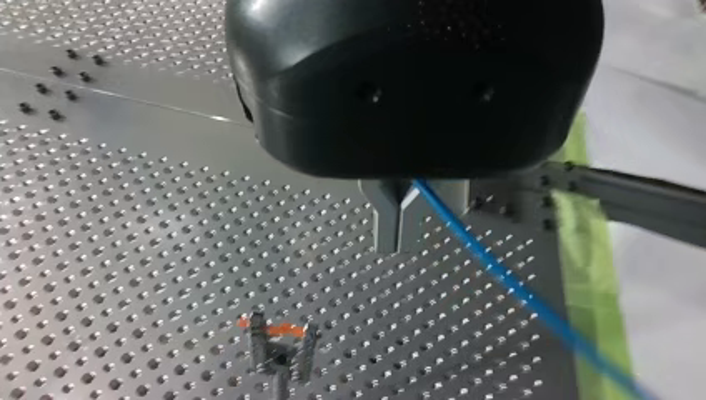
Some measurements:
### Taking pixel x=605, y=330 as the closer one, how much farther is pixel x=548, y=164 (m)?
Roughly 0.115m

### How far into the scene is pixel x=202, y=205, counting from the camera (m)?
Roughly 0.462m

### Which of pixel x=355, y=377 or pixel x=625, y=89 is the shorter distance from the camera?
Pixel x=355, y=377

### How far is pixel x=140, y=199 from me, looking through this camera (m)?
Roughly 0.457m

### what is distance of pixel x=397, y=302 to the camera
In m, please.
Roughly 0.432m

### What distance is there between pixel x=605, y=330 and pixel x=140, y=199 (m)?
Roughly 0.427m

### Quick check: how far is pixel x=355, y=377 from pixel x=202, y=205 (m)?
Roughly 0.207m

